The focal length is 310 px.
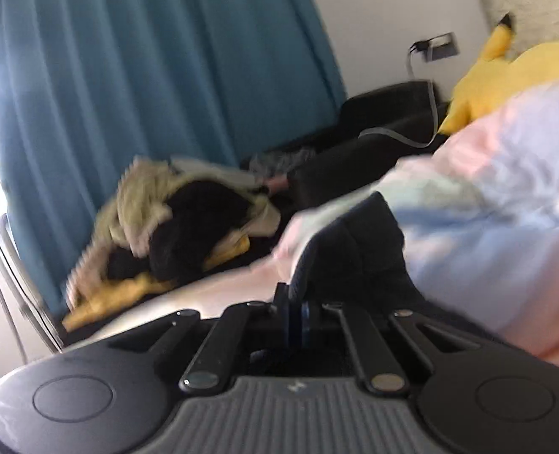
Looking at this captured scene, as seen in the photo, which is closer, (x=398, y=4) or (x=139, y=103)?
(x=398, y=4)

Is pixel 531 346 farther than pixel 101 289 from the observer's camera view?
No

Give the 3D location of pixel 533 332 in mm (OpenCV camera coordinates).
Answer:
(135, 59, 122)

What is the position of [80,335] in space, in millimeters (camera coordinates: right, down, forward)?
(-581, 320, 751)

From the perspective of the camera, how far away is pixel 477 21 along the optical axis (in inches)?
26.51

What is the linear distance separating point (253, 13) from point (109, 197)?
41.18 inches

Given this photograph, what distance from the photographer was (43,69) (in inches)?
36.52

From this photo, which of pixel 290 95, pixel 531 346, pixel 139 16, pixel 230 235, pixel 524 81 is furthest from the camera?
pixel 290 95

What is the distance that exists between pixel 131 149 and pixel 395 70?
1.132m

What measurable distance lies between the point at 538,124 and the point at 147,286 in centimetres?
92.8

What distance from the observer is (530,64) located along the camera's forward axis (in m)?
0.323

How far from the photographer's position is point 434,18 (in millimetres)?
817

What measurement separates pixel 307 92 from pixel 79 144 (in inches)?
41.87

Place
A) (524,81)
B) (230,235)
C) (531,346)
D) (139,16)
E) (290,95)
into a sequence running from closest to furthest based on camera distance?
(531,346) < (524,81) < (230,235) < (139,16) < (290,95)

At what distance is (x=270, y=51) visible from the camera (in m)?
1.301

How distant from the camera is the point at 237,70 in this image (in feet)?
4.152

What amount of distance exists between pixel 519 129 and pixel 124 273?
1.025m

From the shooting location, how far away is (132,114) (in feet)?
3.728

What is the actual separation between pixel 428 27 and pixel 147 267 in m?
1.223

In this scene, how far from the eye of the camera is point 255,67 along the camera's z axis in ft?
4.241

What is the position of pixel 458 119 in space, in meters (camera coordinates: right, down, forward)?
(0.313, -0.188, 0.468)

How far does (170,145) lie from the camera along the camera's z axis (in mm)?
1225

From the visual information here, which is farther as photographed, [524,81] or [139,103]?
[139,103]
